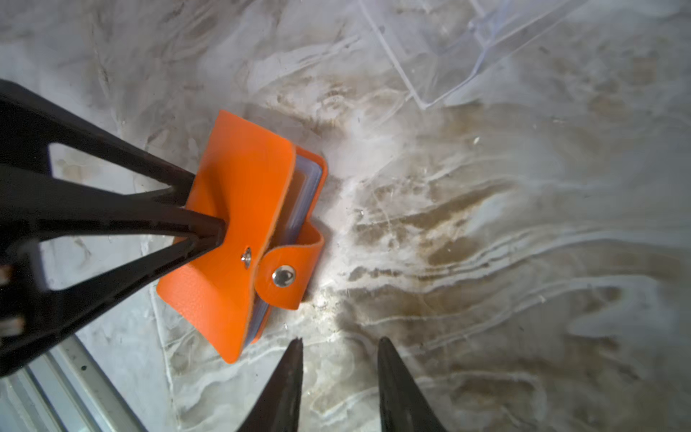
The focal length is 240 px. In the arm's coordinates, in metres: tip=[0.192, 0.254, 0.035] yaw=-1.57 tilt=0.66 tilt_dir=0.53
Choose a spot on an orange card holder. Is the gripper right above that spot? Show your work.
Orange card holder: pixel (245, 171)
Where the gripper would land: (355, 332)
Gap right in the picture ≈ -0.047 m
Gap up in the picture ≈ 0.072 m
Picture right, in the arm's axes = (cos(yaw), sin(yaw)) = (cos(-1.57), sin(-1.57)) = (0.001, -1.000)
Picture up, in the arm's axes = (-sin(yaw), cos(yaw)) = (1.000, 0.001)
Move = gap right · picture right + gap up · picture up = -0.047 · (0.001, -1.000) + 0.072 · (1.000, 0.001) = (0.072, 0.047) m
Target = tip + move = (0.192, 0.254) + (0.072, 0.047) = (0.264, 0.301) m
Length of the move = √(0.072² + 0.047²) = 0.086 m
Lined up (within 0.02 m)? 0.086 ≥ 0.02, so no
